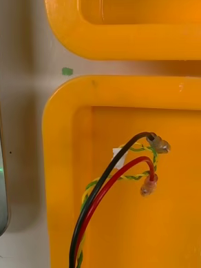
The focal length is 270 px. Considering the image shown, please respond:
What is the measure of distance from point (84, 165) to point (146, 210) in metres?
0.069

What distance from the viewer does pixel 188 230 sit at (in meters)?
0.226

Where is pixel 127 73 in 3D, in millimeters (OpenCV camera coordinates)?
(19, -42, 200)

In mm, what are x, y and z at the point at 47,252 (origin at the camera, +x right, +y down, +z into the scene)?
(-51, 115, 249)

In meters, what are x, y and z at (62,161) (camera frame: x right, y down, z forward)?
(-0.021, 0.015, 0.149)

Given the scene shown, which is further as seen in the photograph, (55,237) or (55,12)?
(55,237)

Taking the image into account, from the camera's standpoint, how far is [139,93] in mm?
135

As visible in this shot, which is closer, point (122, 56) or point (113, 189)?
point (122, 56)

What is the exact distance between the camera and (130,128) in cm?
20.8

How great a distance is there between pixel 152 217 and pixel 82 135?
0.321ft

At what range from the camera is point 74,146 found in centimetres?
14.8

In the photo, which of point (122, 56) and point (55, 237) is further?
point (55, 237)

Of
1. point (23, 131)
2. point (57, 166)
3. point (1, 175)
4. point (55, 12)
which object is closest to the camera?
point (55, 12)

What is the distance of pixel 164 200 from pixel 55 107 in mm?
129

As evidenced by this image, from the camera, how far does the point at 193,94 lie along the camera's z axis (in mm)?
134

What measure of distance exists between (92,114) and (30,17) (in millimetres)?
80

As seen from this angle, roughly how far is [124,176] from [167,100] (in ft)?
0.255

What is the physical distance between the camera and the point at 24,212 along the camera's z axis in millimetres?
239

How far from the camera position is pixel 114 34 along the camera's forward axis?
0.130 meters

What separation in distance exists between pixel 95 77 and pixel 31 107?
0.304 ft

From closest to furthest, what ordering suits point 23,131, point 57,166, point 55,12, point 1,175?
1. point 55,12
2. point 57,166
3. point 1,175
4. point 23,131

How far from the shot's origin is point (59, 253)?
16.6 cm

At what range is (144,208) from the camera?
22.4 centimetres
